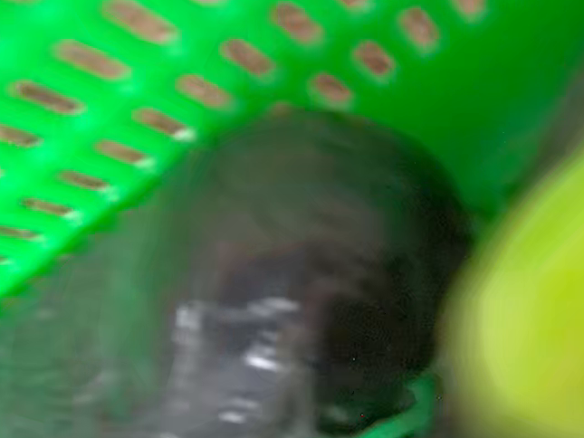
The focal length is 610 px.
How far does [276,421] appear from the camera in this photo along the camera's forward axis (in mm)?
75

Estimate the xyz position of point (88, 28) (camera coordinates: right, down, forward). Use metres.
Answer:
(-0.018, -0.017, 0.070)

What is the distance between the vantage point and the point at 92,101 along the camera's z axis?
7.8 centimetres

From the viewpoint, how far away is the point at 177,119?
8.2 cm

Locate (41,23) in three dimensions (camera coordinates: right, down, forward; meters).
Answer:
(-0.022, -0.016, 0.069)

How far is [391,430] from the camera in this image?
0.320 feet

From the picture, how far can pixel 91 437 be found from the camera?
9.1 cm

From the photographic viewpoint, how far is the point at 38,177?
0.290 feet

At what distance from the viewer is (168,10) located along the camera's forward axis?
6.9 cm

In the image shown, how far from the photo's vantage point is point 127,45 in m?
0.072

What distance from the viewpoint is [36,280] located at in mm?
102

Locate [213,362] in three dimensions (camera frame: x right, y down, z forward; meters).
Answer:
(-0.008, 0.016, 0.076)
